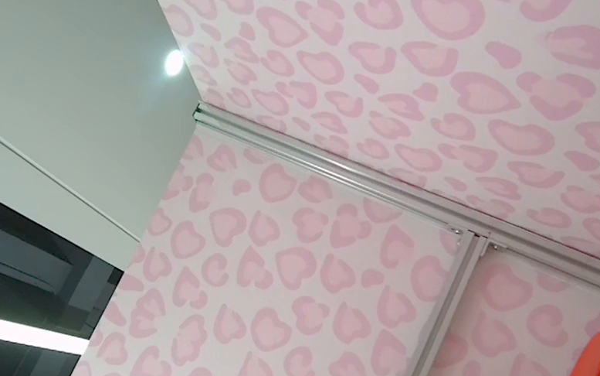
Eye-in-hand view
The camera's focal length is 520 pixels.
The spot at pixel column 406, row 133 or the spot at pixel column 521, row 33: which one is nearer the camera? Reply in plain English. Going with the spot at pixel column 521, row 33.
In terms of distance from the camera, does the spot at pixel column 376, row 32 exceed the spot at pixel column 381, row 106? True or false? False
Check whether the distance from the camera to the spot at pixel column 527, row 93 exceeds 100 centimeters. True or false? False
